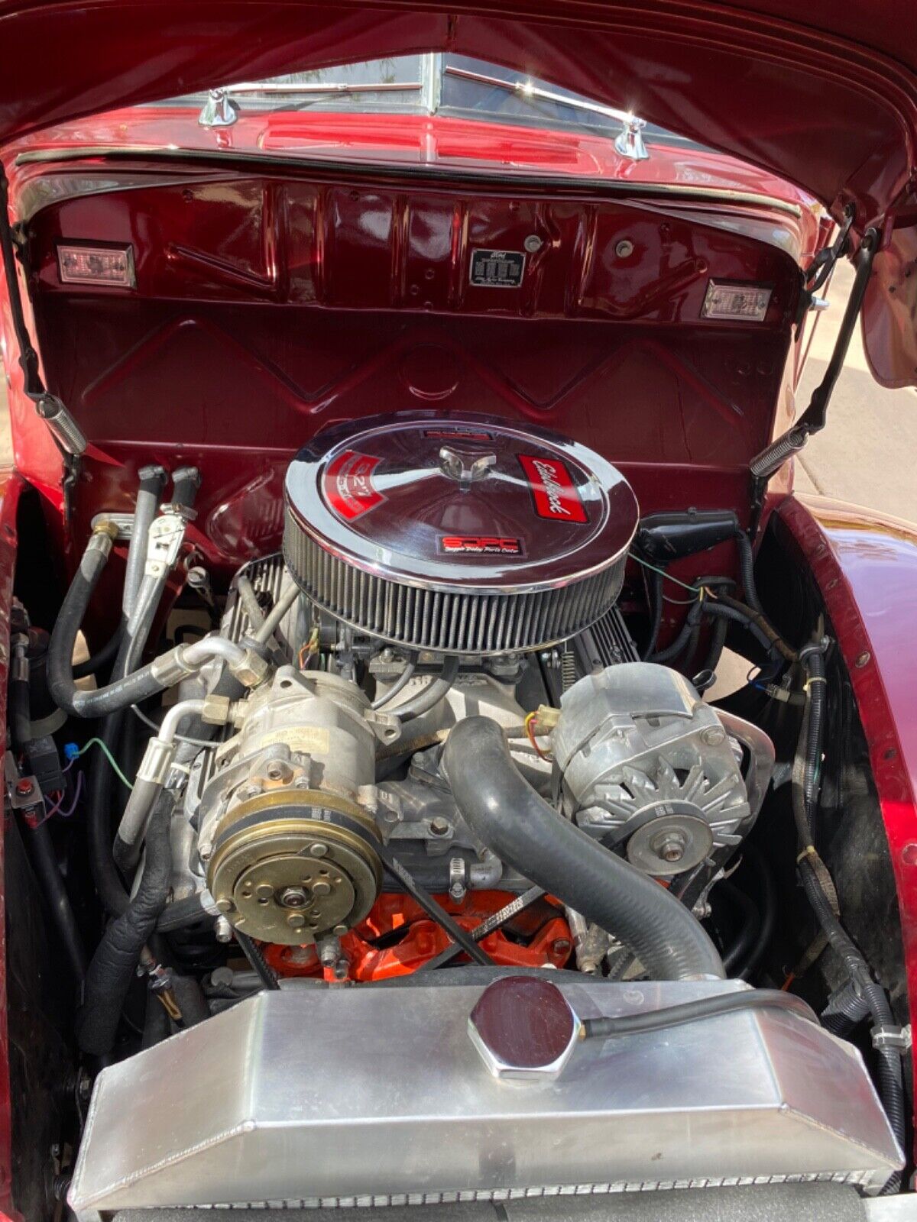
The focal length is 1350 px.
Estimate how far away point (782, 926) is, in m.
1.510
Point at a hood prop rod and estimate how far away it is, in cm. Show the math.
Position in the image: (828, 380)
Edges: (759, 490), (877, 231)
Size in the image = sqrt((877 - 759)^2 + (490 - 231)^2) = 285 px
True size ≈ 31.5 cm
Distance from the camera = focal length * true size / size in the image = 1350 * 31.5 / 285 = 149.2 cm
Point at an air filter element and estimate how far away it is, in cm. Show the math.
Position in the image: (458, 531)
Edges: (286, 513), (626, 547)
Size in the image = sqrt((626 - 286)^2 + (547 - 513)^2) = 342 px
True size ≈ 33.4 cm
Distance from the camera = focal length * true size / size in the image = 1350 * 33.4 / 342 = 131.8 cm
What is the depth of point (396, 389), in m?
1.600
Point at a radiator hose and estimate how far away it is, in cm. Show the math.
Position in the image: (570, 859)
Edges: (445, 747), (721, 977)
Size in the image = sqrt((721 - 445)^2 + (977 - 747)^2) = 359 px
True size ≈ 31.0 cm
Distance from the camera = focal length * true size / size in the image = 1350 * 31.0 / 359 = 116.6 cm
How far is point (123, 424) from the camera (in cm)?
155.4
